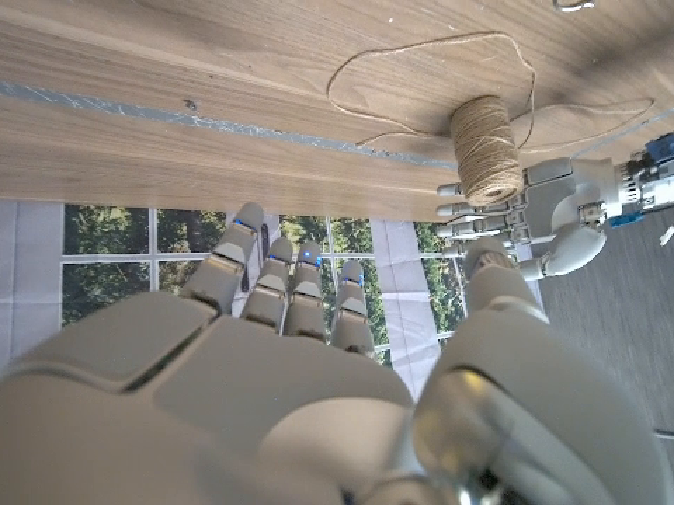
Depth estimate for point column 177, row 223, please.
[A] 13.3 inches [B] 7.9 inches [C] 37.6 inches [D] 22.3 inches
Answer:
D
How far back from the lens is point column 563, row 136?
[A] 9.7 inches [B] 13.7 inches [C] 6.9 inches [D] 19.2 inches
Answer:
D
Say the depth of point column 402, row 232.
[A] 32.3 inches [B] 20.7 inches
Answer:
A
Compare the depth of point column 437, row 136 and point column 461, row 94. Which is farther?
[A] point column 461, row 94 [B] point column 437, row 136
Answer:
B
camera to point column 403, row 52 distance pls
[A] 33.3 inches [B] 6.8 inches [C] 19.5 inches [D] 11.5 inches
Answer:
D
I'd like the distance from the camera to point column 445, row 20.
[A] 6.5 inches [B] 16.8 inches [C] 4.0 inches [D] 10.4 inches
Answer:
D
